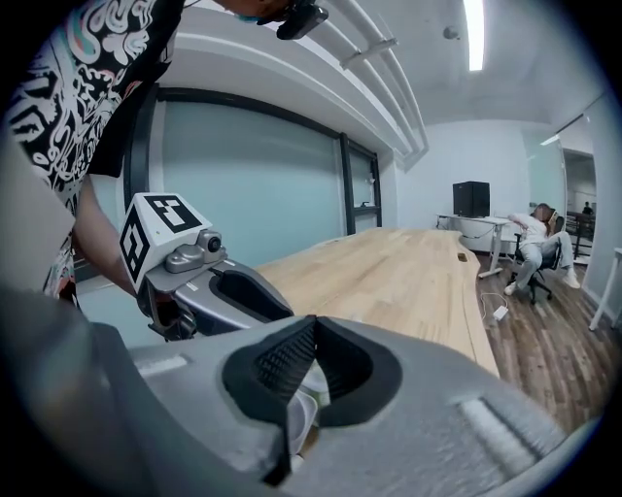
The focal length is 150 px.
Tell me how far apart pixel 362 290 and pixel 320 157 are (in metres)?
1.39

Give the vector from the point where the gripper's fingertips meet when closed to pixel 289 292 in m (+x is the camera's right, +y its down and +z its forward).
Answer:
(-0.061, 0.074, 0.270)

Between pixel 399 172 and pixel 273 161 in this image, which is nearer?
pixel 273 161

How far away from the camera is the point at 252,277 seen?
0.554 feet

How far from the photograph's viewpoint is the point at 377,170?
2101mm

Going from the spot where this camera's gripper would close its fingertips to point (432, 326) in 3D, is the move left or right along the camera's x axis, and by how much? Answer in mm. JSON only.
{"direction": "right", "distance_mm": 212}

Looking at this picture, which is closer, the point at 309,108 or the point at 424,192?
the point at 309,108

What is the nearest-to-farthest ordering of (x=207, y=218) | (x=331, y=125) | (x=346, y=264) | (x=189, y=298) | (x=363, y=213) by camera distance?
(x=189, y=298) → (x=346, y=264) → (x=207, y=218) → (x=331, y=125) → (x=363, y=213)

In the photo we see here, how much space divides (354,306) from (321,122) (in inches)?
61.90

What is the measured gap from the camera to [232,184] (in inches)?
32.72

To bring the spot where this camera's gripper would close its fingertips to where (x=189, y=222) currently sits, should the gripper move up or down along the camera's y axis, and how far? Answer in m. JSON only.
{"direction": "up", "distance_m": 0.076}

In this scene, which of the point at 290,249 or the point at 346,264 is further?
the point at 290,249

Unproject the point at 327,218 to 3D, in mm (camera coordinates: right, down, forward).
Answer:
(126, -268, 1485)

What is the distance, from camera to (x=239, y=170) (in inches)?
33.22

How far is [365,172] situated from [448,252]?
189.5 centimetres

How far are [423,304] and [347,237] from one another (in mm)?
799

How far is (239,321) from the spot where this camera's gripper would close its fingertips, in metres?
0.06

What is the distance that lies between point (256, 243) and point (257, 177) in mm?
465

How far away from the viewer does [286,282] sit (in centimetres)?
43.6

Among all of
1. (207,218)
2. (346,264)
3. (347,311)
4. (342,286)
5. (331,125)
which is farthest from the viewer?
(331,125)

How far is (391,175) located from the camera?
6.549 feet

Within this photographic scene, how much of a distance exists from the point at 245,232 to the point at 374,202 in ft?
6.69

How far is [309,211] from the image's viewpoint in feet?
4.30

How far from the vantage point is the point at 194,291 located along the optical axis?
10.4 cm

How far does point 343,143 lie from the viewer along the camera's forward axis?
1.43m

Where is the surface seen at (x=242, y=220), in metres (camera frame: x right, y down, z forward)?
(-0.476, -0.160, 0.906)

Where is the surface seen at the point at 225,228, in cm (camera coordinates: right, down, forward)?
(-55.6, -10.3, 83.8)
